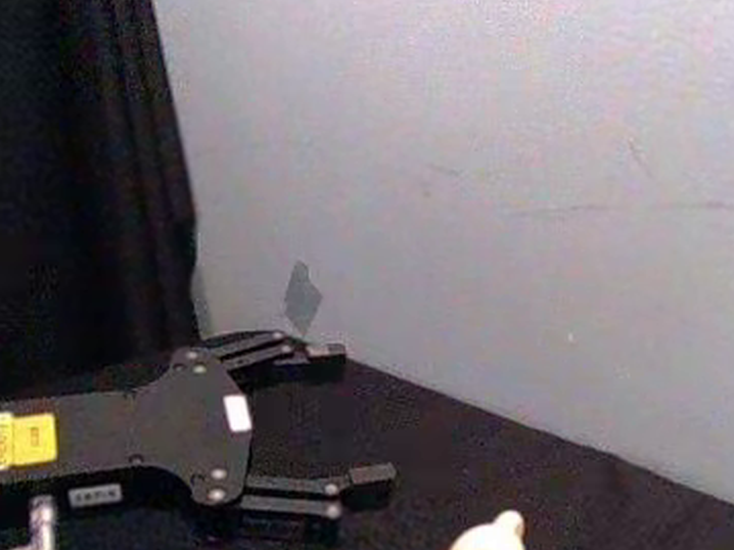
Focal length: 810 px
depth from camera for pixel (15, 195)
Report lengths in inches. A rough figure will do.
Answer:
36 inches
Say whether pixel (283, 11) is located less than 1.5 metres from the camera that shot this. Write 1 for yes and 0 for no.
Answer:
1
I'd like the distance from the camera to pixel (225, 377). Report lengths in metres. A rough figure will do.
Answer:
0.34 metres
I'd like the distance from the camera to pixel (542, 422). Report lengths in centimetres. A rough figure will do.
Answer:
58 centimetres
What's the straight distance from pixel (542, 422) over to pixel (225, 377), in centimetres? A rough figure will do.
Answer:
31 centimetres
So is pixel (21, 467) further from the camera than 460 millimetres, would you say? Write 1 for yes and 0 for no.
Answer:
0
